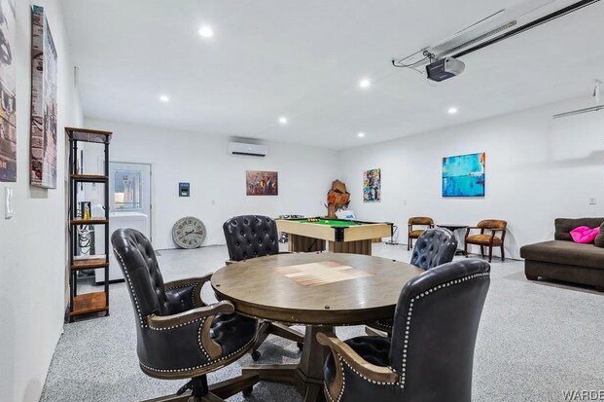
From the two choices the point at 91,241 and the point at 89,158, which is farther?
the point at 89,158

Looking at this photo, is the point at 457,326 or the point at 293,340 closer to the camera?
the point at 457,326

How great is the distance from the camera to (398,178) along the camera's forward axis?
8421 mm

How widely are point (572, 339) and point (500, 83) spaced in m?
3.46

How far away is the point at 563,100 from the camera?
5273 millimetres

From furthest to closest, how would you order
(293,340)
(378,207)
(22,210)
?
(378,207) → (293,340) → (22,210)

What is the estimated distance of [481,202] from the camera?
6.55m

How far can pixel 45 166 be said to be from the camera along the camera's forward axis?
190 centimetres

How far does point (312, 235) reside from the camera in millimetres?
4669

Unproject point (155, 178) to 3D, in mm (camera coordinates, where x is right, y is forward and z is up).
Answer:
(-3454, 7327, 526)

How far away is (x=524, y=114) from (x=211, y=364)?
6.81 metres

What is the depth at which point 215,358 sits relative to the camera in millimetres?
1554

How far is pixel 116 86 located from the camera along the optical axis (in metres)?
4.69

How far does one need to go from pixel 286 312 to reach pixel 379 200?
793 cm

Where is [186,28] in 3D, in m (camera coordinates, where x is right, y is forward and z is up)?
(-1.16, 3.10, 1.72)

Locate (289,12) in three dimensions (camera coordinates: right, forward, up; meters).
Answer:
(-0.11, 2.80, 1.71)

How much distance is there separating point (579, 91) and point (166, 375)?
21.5 ft

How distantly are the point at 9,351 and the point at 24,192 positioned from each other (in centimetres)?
75

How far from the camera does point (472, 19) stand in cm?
293

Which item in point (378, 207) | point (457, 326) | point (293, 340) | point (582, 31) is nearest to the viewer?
point (457, 326)

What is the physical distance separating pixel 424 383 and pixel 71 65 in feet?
15.5

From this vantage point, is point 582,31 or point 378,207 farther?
point 378,207

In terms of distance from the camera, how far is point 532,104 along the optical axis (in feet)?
18.0
